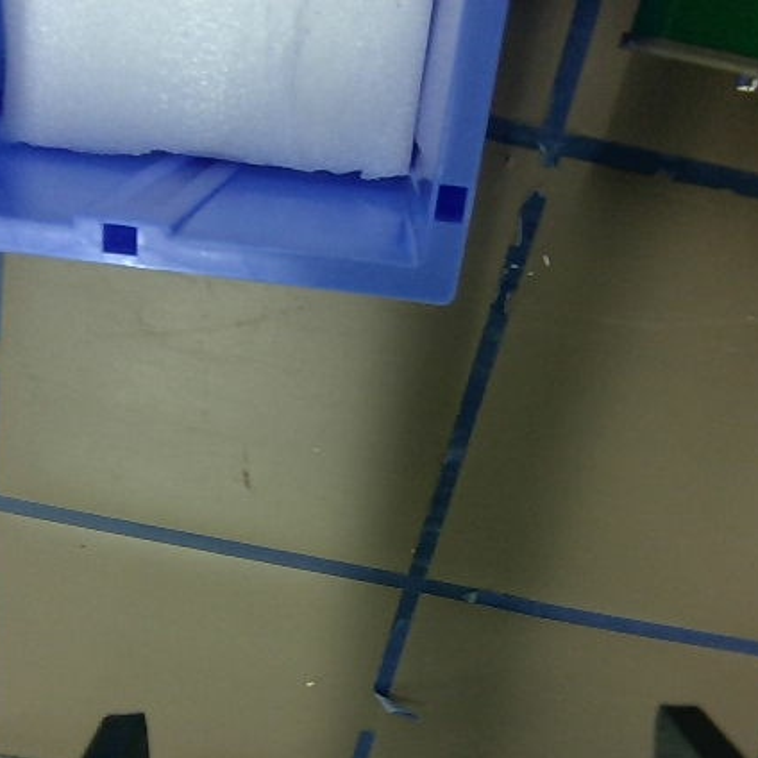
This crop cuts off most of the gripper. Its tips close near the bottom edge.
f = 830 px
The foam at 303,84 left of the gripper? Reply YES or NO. YES.
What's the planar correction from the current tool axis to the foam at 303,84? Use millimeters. left: 23; up: 176
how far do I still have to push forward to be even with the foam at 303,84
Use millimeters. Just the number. 183
